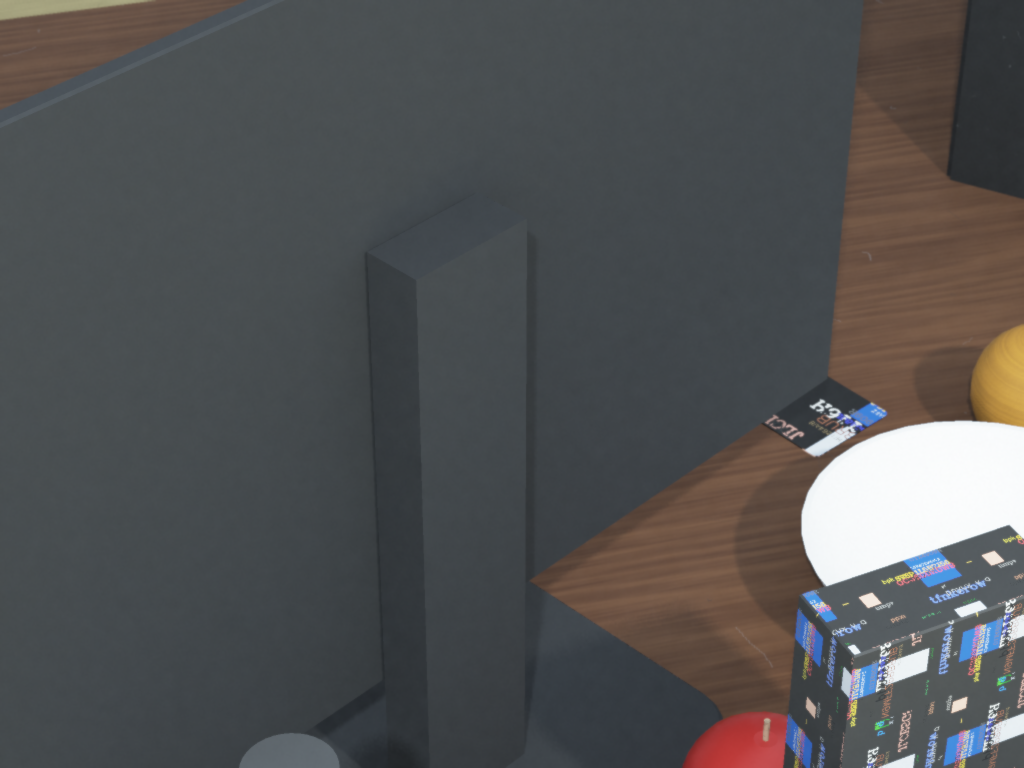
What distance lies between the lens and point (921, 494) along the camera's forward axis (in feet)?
3.859

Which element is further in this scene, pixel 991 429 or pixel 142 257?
pixel 991 429

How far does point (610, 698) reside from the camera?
1.079 meters

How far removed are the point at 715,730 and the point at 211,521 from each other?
0.243m

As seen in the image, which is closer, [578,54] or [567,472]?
[578,54]

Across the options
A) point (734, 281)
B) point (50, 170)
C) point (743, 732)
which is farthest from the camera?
point (734, 281)

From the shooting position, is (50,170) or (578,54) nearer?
(50,170)

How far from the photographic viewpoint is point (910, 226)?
1397 millimetres

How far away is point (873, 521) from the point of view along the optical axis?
3.816 feet

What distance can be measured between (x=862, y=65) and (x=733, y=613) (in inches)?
20.48

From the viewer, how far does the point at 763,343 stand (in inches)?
43.45

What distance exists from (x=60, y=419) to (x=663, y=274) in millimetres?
309

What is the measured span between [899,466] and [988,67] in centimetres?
31.3

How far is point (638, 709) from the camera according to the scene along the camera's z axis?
3.521ft

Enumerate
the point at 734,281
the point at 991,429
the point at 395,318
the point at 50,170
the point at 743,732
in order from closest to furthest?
the point at 50,170
the point at 395,318
the point at 743,732
the point at 734,281
the point at 991,429

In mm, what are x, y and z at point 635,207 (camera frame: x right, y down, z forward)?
(49, -70, 985)

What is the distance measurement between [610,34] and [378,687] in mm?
322

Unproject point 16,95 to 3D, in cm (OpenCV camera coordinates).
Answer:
(-30.2, -17.6, 151.3)

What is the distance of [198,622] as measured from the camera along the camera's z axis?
89.6cm

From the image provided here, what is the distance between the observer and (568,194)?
0.948 metres

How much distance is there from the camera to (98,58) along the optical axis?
1.550 meters

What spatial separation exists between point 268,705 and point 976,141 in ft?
2.108

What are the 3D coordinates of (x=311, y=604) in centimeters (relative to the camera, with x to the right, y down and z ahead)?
(-7.6, 8.4, 94.1)
